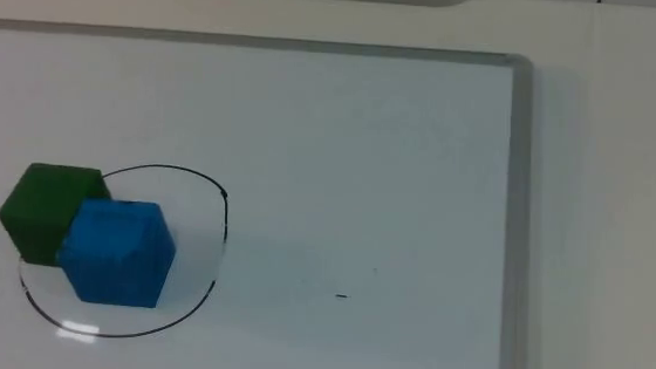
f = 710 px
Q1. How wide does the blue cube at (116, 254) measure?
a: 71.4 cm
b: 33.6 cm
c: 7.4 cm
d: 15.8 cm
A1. c: 7.4 cm

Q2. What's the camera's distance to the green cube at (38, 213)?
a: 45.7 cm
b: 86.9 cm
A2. a: 45.7 cm

